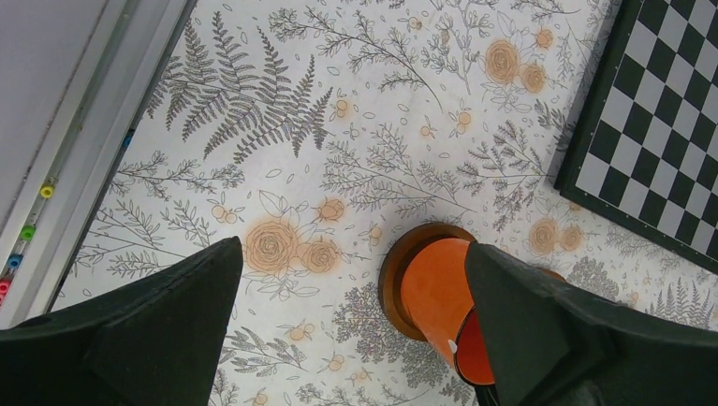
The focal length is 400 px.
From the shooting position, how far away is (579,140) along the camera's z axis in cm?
39.3

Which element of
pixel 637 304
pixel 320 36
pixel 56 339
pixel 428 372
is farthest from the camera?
pixel 637 304

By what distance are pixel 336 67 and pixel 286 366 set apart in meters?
0.245

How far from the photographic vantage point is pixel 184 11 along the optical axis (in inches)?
10.77

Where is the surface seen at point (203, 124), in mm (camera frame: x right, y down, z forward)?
(-110, -55, 285)

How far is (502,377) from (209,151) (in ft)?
0.801

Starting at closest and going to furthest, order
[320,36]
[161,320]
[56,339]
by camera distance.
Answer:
[56,339] < [161,320] < [320,36]

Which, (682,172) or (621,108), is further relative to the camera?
(682,172)

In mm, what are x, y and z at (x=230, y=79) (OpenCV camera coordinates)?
(-92, -88, 287)

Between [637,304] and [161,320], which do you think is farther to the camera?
[637,304]

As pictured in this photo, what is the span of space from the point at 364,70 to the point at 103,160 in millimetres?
200

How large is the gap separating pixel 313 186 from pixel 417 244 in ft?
0.327

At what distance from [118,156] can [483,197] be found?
30.3cm

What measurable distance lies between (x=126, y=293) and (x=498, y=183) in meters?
0.351

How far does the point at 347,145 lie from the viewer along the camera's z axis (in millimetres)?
326

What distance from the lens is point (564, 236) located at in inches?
16.84

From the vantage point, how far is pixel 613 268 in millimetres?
464

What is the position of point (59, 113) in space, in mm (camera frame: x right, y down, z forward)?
(-219, -65, 292)

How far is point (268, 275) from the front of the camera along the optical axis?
0.316 meters

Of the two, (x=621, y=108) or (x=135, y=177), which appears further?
(x=621, y=108)

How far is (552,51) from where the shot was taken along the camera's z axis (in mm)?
389

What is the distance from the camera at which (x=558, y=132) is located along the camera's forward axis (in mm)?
405

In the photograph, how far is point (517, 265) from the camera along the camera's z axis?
115mm
